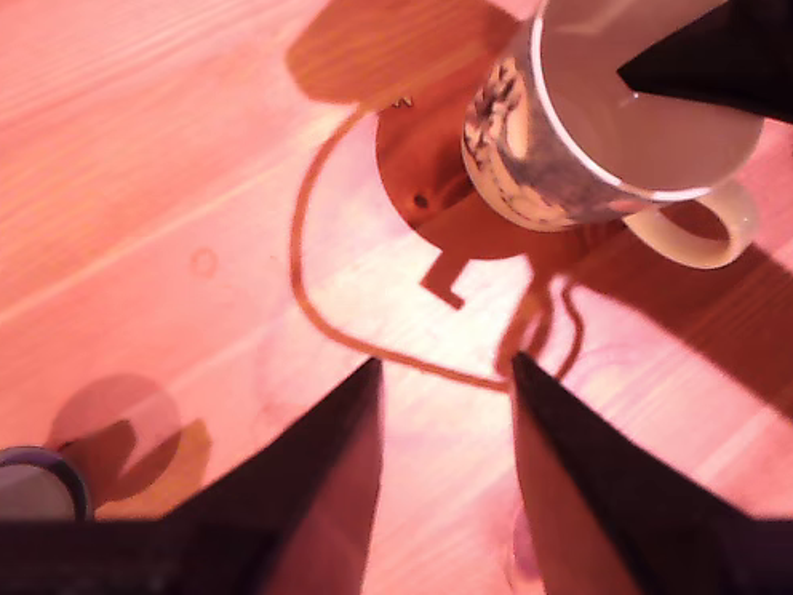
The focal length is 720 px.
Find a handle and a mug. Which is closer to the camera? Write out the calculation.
Handle: pixel (728, 202), depth ~ 23.8 cm
Mug: pixel (565, 147), depth ~ 20.5 cm
Depths: 20.5 < 23.8
Answer: mug
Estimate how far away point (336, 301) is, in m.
0.264
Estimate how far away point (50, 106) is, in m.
0.248
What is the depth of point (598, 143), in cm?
28.6
